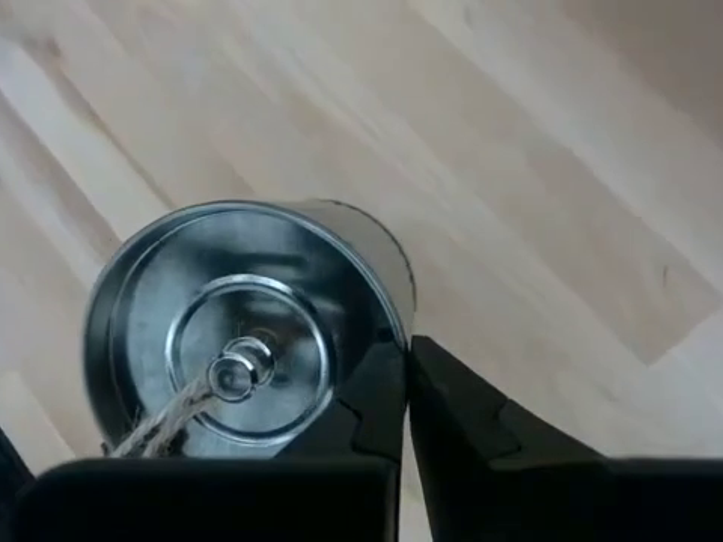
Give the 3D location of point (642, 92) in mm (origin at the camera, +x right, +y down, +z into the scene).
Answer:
(138, -88, 239)

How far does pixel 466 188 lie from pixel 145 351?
0.194 meters

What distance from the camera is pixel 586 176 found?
0.247 meters

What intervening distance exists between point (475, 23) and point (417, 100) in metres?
0.049

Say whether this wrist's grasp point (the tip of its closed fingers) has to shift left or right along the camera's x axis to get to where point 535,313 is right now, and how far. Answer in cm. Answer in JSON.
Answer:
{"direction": "right", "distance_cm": 8.2}

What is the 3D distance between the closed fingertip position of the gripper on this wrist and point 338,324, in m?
0.016

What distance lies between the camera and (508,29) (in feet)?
0.841

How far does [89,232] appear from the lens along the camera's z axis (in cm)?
34.1

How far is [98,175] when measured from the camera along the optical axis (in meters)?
0.338

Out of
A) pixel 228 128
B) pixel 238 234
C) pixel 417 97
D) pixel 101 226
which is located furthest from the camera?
pixel 101 226

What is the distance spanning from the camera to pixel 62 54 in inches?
13.66

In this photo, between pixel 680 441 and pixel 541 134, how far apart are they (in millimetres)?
168

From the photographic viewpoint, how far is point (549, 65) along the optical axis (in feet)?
0.823

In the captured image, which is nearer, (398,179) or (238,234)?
(238,234)

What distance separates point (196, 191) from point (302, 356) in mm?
232

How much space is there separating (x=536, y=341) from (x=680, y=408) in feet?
0.240

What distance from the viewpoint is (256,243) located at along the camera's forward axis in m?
0.111

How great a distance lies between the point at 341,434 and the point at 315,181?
24.0cm

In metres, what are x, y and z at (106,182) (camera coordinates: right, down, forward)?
(-0.179, -0.062, 0.336)

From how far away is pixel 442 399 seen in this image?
0.243 ft

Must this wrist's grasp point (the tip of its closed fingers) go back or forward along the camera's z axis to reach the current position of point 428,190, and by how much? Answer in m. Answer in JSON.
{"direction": "forward", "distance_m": 0.161}

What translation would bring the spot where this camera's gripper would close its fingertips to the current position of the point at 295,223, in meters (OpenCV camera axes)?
(-0.024, -0.030, 0.000)

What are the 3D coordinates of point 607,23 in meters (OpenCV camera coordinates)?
(0.123, -0.124, 0.242)

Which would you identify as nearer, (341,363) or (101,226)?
(341,363)

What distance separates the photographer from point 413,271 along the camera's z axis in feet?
0.898

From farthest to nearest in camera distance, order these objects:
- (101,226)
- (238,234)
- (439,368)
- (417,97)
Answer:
(101,226) > (417,97) > (238,234) > (439,368)

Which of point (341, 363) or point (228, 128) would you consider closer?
point (341, 363)
